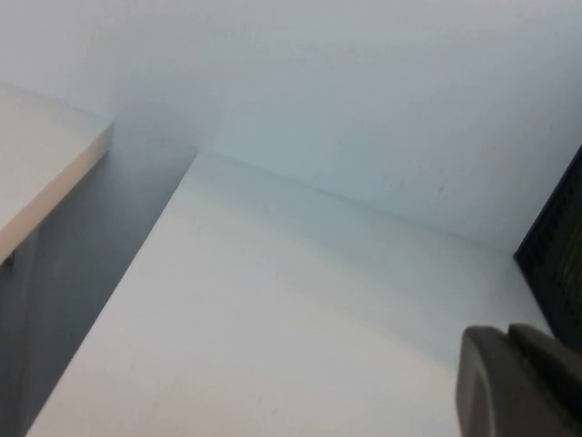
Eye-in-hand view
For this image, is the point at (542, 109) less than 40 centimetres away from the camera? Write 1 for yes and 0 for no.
0
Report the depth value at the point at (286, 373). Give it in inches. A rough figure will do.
Roughly 14 inches from the viewpoint.
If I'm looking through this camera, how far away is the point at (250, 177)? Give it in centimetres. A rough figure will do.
It's roughly 58 centimetres from the lens.
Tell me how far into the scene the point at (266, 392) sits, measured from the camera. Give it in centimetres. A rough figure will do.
It's about 33 centimetres away.
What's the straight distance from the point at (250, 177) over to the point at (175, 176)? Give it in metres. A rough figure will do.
About 0.10 metres.
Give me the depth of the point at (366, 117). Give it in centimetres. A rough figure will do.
Depth: 57 centimetres.
